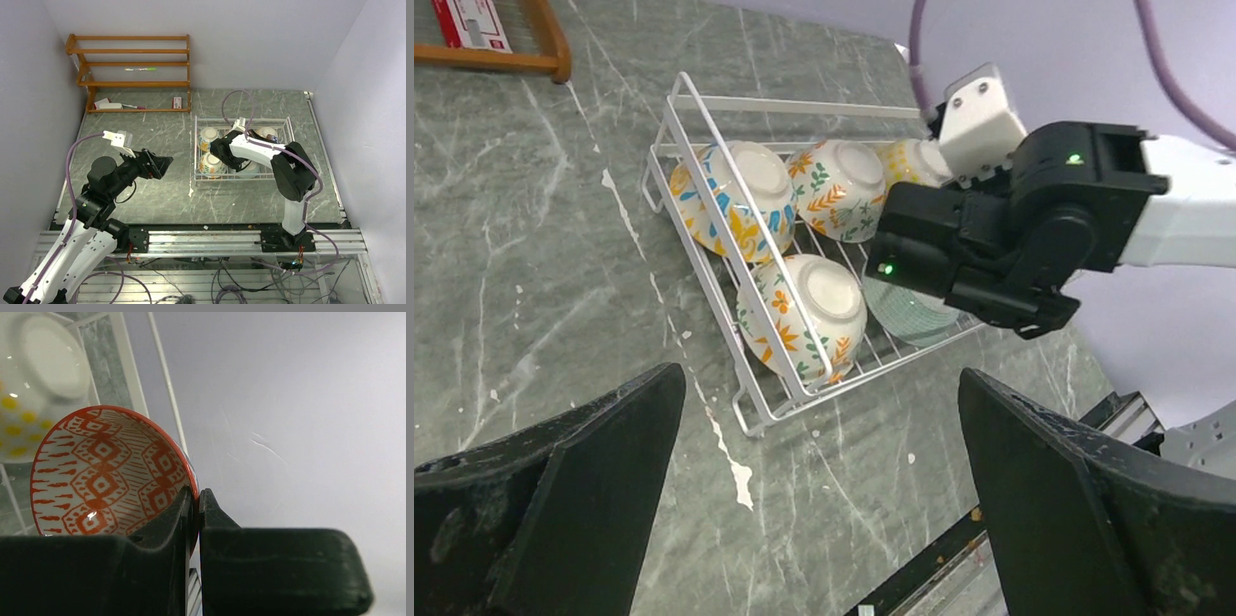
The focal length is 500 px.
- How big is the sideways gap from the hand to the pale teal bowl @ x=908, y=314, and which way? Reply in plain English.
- The TCP must translate sideways to align with the pale teal bowl @ x=908, y=314, by 7.5 cm right.
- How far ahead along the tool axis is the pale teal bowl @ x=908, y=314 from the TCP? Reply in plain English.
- Along where the gripper points, the separation between its tips and the pale teal bowl @ x=908, y=314 is 21.8 cm.
